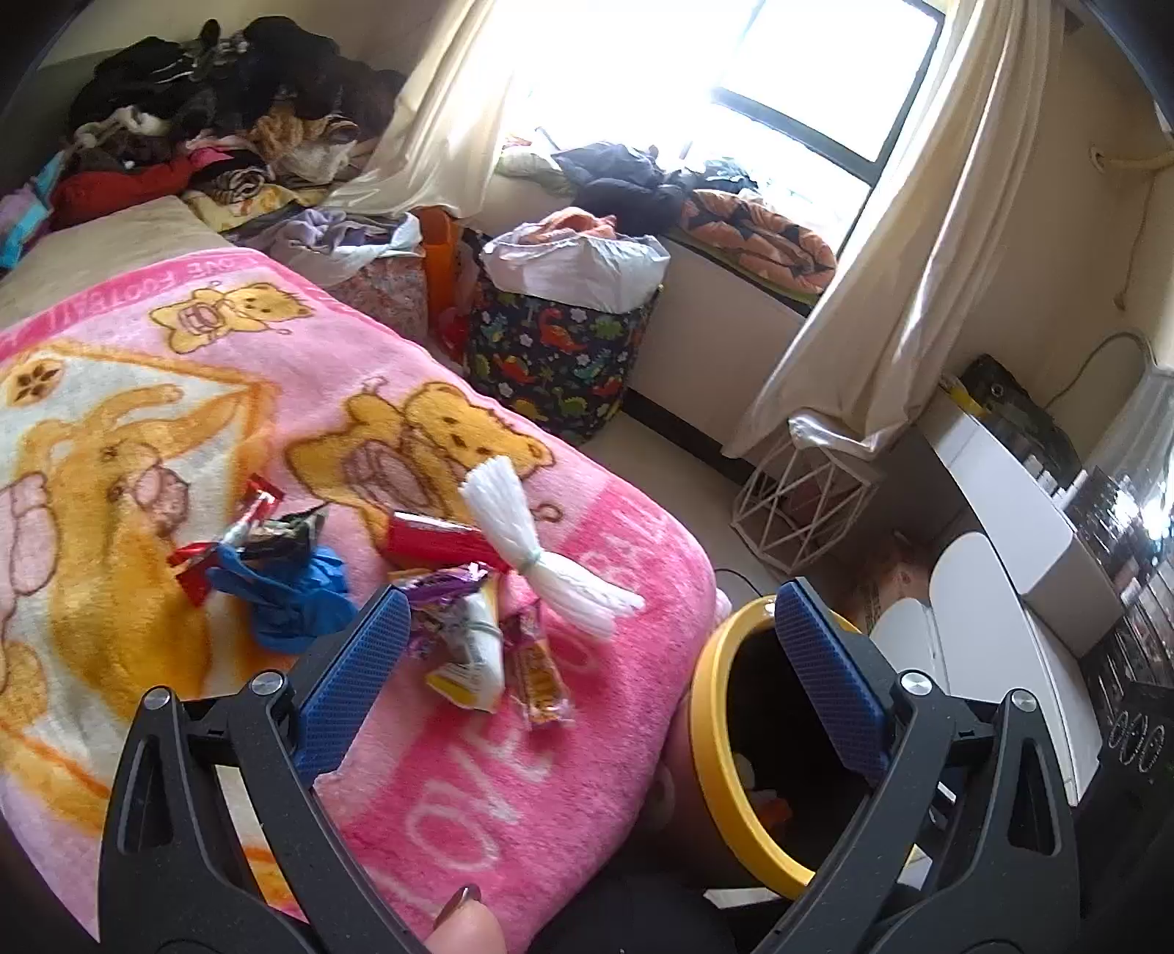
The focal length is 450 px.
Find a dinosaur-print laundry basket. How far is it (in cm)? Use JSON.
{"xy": [556, 362], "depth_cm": 120.2}
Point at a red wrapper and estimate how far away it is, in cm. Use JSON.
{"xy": [417, 538], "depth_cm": 27.8}
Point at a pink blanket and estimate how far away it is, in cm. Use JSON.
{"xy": [425, 803], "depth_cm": 16.6}
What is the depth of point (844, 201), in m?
1.56
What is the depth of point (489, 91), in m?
1.21
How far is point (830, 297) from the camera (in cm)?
106.9
